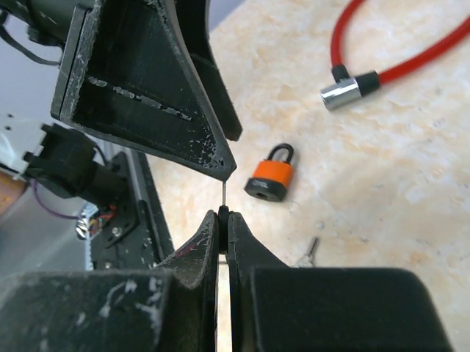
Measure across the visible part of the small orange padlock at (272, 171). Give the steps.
Actual size ≈ 4.2 cm
Edges: (258, 164), (290, 180)
Apparent size = √((290 - 258)² + (180 - 164)²) = 36 px
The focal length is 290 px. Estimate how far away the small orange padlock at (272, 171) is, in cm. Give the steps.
Distance = focal length · actual size / apparent size = 290 · 4.2 / 36 = 33.8 cm
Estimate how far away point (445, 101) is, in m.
0.27
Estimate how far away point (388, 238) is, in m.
0.24
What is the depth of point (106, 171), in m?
0.47
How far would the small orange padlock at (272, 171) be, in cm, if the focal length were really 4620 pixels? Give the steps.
Distance = focal length · actual size / apparent size = 4620 · 4.2 / 36 = 539.0 cm
